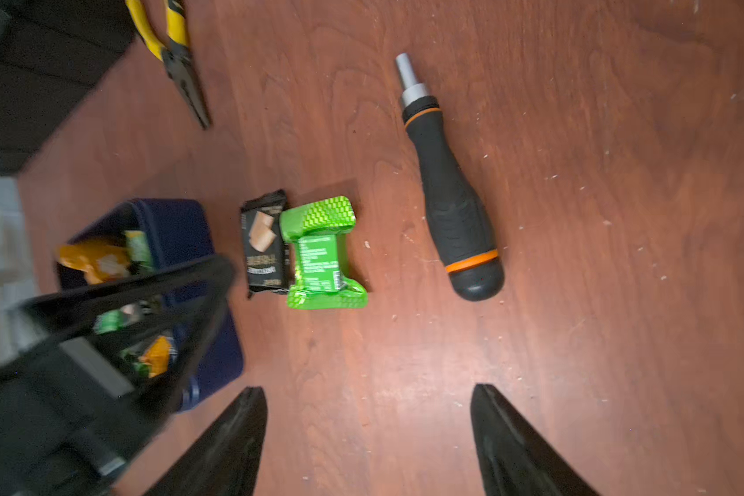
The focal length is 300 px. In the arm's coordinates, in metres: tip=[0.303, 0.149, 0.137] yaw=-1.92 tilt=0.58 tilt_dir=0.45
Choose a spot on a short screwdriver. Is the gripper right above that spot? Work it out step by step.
Short screwdriver: pixel (456, 215)
Where the gripper would land: (451, 303)
Gap right in the image ≈ 0.008 m
Gap up in the image ≈ 0.057 m
Image right, in the arm's axes = (cos(yaw), sin(yaw)) = (cos(-1.92), sin(-1.92)) = (-0.342, -0.940)
Image up, in the arm's axes = (-sin(yaw), cos(yaw)) = (0.940, -0.342)
Move = gap right * image right + gap up * image up = 0.008 * (-0.342, -0.940) + 0.057 * (0.940, -0.342) = (0.051, -0.027) m
Goal = tip + move = (0.303, 0.149) + (0.051, -0.027) = (0.354, 0.122) m
Length of the move = sqrt(0.051^2 + (-0.027)^2) = 0.058 m
Lined up (within 0.02 m)? 0.058 >= 0.02, so no
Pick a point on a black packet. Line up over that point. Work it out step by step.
Black packet: pixel (268, 263)
Where the gripper would land: (451, 303)
Gap right in the image ≈ -0.155 m
Gap up in the image ≈ 0.017 m
Image right, in the arm's axes = (cos(yaw), sin(yaw)) = (cos(-1.92), sin(-1.92)) = (-0.342, -0.940)
Image up, in the arm's axes = (-sin(yaw), cos(yaw)) = (0.940, -0.342)
Move = gap right * image right + gap up * image up = -0.155 * (-0.342, -0.940) + 0.017 * (0.940, -0.342) = (0.069, 0.140) m
Goal = tip + move = (0.303, 0.149) + (0.069, 0.140) = (0.372, 0.289) m
Length of the move = sqrt(0.069^2 + 0.140^2) = 0.156 m
Lined up to begin with (within 0.02 m)? 0.156 >= 0.02, so no
